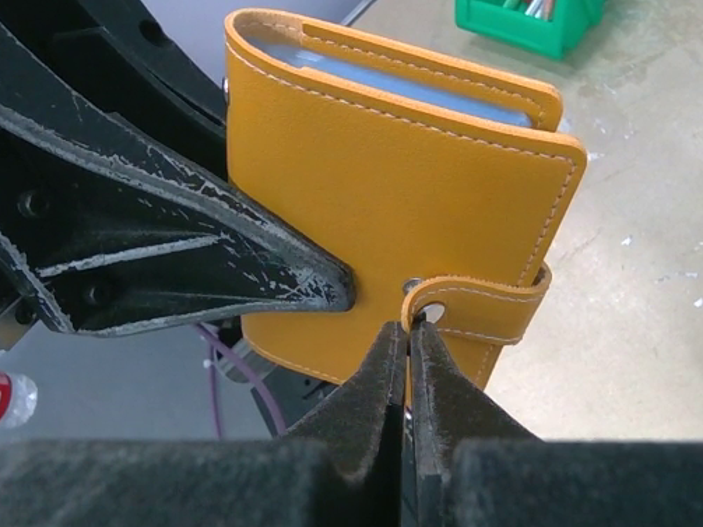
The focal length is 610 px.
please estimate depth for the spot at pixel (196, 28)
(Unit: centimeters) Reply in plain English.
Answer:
68.7 centimeters.
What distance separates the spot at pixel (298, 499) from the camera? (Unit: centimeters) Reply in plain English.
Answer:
I'd estimate 3.3 centimeters.
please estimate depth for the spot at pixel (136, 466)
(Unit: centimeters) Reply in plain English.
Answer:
It's 3.5 centimeters away.
